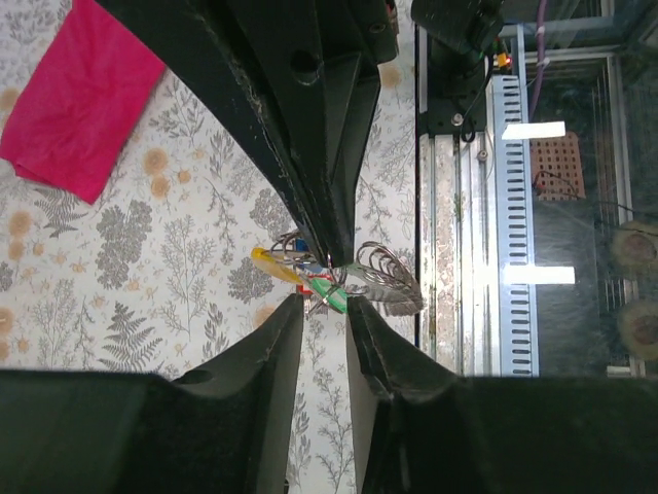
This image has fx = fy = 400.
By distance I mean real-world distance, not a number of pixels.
| line length point (295, 62) to point (200, 72) | 2.6 cm |
| Euclidean distance point (600, 302) to point (124, 333) | 58.9 cm |
| camera depth of point (620, 305) | 43.4 cm |
| point (259, 371) depth from viewpoint | 7.7 cm |
